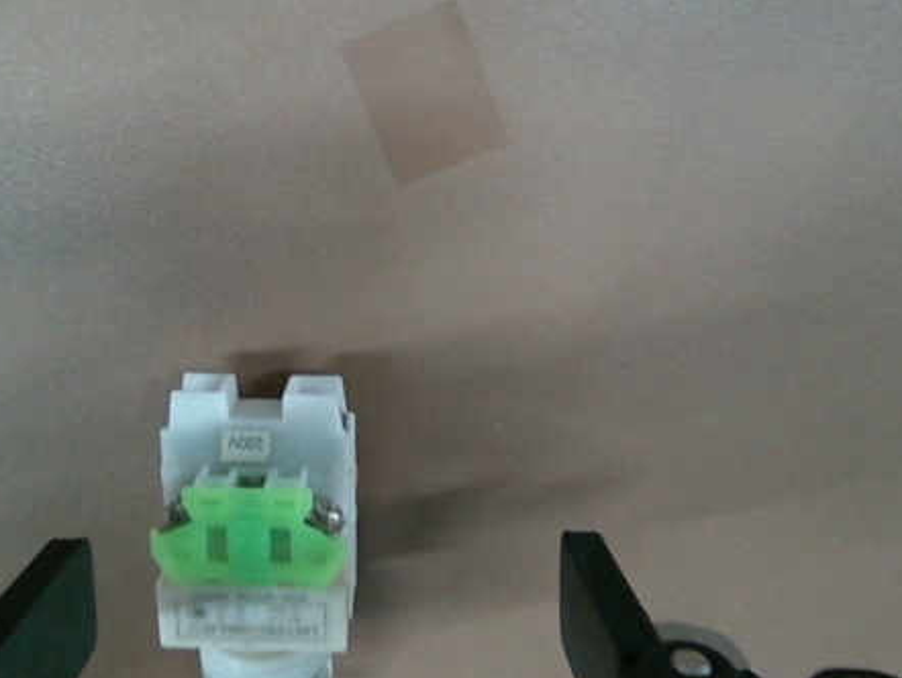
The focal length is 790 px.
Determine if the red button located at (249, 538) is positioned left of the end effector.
yes
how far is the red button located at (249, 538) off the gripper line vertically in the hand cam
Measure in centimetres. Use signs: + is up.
1.0
